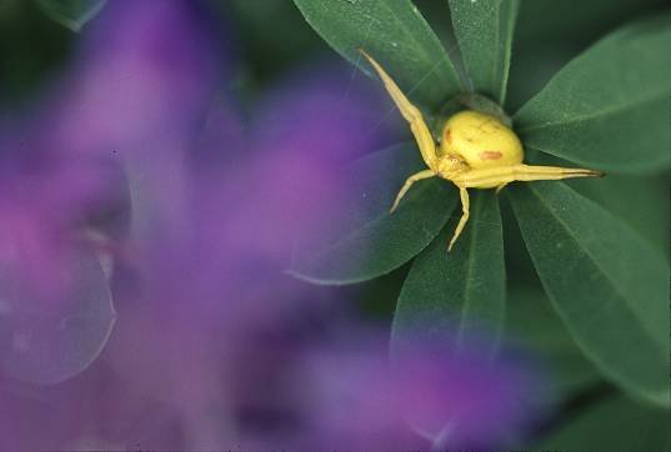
Input: Please give distance of the green leaf at [372, 220] from the yellow crab spider at [470, 151]. (Unit: millimeters)
Output: approx. 12 mm
Input: Please tell me how long the yellow crab spider at [470, 151] is. (Unit: millimeters)
Output: approx. 23 mm
Input: I need the width of the green leaf at [372, 220]. (Unit: millimeters)
Output: approx. 9 mm
